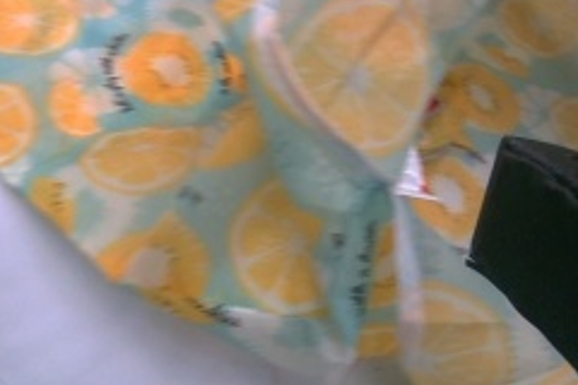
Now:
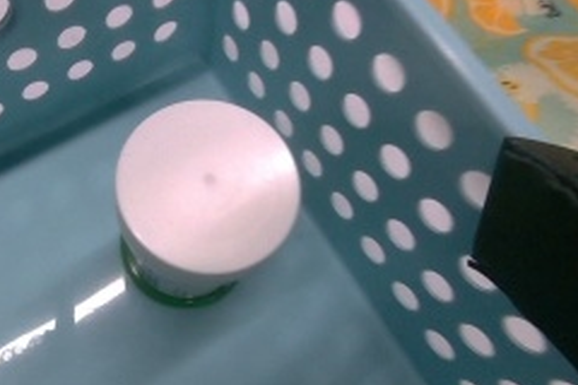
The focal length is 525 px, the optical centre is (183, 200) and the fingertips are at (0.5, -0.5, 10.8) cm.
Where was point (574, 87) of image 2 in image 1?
[101, 179]
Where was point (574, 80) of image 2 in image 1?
[102, 173]
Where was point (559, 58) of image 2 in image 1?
[102, 156]
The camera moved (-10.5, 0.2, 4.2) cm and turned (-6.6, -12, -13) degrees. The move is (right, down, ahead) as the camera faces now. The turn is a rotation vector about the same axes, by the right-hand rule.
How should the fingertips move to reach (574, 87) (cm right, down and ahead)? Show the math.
In image 1: (101, 179)
Lens distortion: small
Without the rotation = (101, 179) rotated by (6.6, 12, 13) degrees = (224, 113)
Shift in x = 224 - 574 = -350 px
Pixels from centre = 224 - 183 = 41 px
Depth = (focal length * move right - pixels from centre * move ahead) / shift = (525 * (-10.5) - 41 * 4.2) / (-350) = (-5512.5 - 172.2) / (-350) = -5684.7 / (-350) = 16.2 cm
Right of the camera = (x - centre x) * depth / focal length = (574 - 183) * 16.2 / 525 = 12.1 cm
Down from the camera = (y - centre y) * depth / focal length = (87 - 200) * 16.2 / 525 = -3.5 cm
From the fingertips = (right, down, depth) - fingertips = (12.1, -3.5, 16.2) - (0.5, -0.5, 10.8) = (11.6, -3.0, 5.4) cm
Between the fingers? no
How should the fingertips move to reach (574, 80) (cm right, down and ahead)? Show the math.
In image 1: (102, 173)
Lens distortion: small
Without the rotation = (102, 173) rotated by (6.6, 12, 13) degrees = (227, 107)
Shift in x = 227 - 574 = -347 px
Pixels from centre = 227 - 183 = 44 px
Depth = (focal length * move right - pixels from centre * move ahead) / shift = (525 * (-10.5) - 44 * 4.2) / (-347) = (-5512.5 - 184.8) / (-347) = -5697.3 / (-347) = 16.4 cm
Right of the camera: about 12.4 cm
Down from the camera: about -3.8 cm
From the fingertips = (right, down, depth) - fingertips = (12.4, -3.8, 16.4) - (0.5, -0.5, 10.8) = (11.9, -3.3, 5.6) cm
Between the fingers? no
